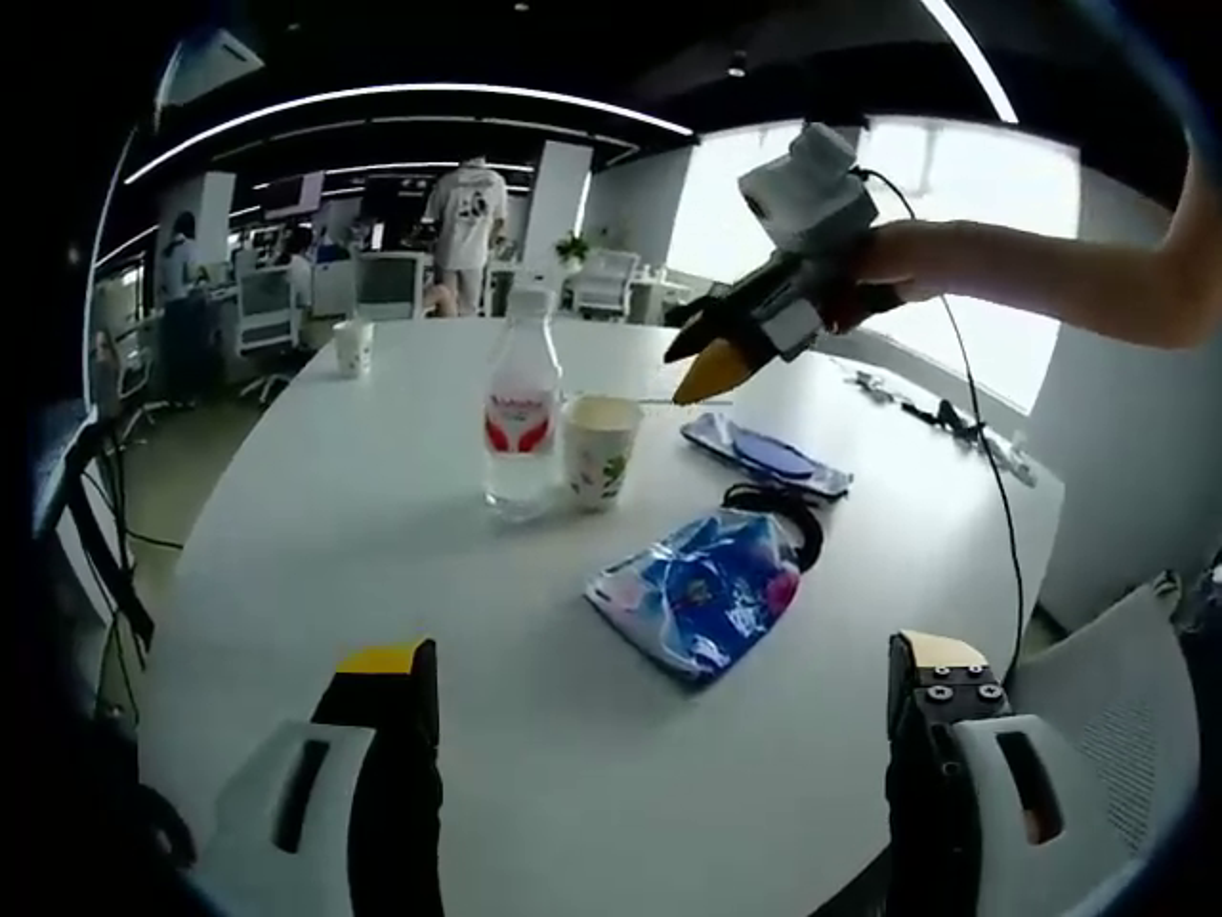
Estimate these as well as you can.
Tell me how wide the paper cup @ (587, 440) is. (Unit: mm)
~53 millimetres

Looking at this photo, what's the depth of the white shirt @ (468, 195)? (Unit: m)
~1.867 metres

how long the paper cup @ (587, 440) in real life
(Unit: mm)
~97 millimetres

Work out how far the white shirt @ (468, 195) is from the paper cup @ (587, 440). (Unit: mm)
~2519 millimetres

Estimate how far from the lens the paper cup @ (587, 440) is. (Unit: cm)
~30.1 centimetres

